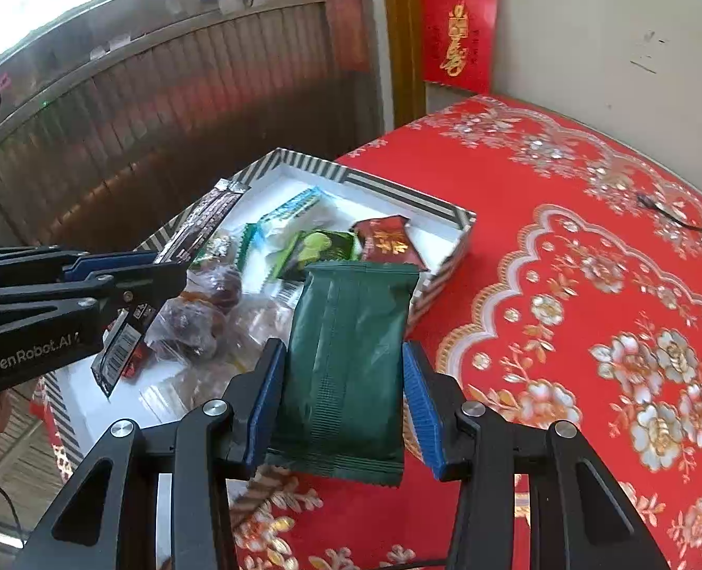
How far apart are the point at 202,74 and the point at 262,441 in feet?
1.552

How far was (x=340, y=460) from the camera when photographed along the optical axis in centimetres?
9.9

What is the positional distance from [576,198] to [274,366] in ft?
1.153

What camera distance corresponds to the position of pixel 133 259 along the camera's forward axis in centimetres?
14.4

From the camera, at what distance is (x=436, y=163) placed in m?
0.339

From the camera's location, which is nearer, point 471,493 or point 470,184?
point 471,493

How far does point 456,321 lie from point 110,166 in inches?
17.79

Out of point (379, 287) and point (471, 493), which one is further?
point (379, 287)

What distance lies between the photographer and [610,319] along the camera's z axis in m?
0.190

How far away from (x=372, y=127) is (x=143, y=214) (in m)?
0.517

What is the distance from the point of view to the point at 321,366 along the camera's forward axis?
114mm

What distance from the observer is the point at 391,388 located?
0.357ft

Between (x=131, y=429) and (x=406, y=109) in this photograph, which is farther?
(x=406, y=109)

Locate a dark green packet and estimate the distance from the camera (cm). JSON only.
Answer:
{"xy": [346, 364], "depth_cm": 11.4}

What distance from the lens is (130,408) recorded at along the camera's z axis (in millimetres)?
184

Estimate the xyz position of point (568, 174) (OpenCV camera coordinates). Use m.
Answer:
(0.268, -0.132, 0.311)

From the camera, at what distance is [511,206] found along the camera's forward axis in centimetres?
28.0

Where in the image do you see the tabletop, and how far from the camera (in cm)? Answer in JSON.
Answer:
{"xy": [607, 254], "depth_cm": 22.9}

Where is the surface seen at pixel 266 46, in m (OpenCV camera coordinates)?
(-0.131, -0.372, 0.389)
